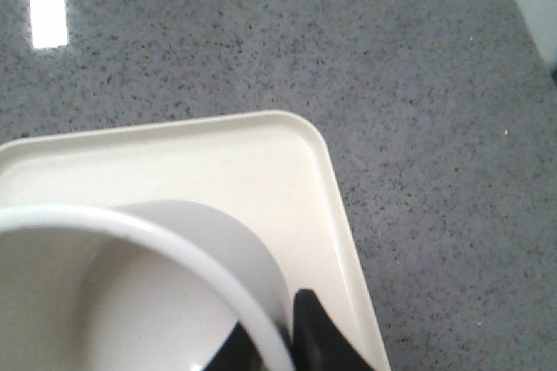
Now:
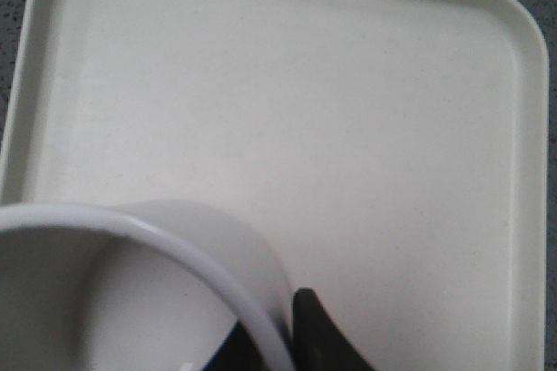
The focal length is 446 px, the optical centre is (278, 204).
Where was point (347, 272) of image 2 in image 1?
hidden
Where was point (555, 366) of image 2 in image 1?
[402, 342]
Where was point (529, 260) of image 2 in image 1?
[354, 274]
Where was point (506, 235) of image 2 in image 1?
[337, 262]
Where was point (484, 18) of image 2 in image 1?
[281, 128]
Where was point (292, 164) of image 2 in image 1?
hidden
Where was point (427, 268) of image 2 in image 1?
hidden
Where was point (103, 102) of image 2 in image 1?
hidden
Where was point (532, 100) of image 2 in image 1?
[326, 170]
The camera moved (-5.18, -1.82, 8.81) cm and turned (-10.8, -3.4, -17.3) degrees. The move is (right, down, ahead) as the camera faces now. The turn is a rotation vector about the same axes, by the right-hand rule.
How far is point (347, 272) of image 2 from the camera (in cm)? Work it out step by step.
Match in image 1: hidden, so can't triangulate
Estimated depth ≈ 19.1 cm
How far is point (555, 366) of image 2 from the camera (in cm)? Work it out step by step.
Match in image 1: (402, 342)
Lens distortion: small
Corrected for the turn = (402, 342) rotated by (10.8, 3.4, 17.3) degrees = (391, 290)
Disparity in x = 391 − 555 = -164 px
Pixels from centre = 391 − 278 = 113 px
Depth = (focal length × move right − pixels from centre × move ahead) ÷ disparity = (446 × (-5.18) − 113 × 8.81) ÷ (-164) = (-2310.28 − 995.53) ÷ (-164) = -3305.81 ÷ (-164) = 20.2 cm
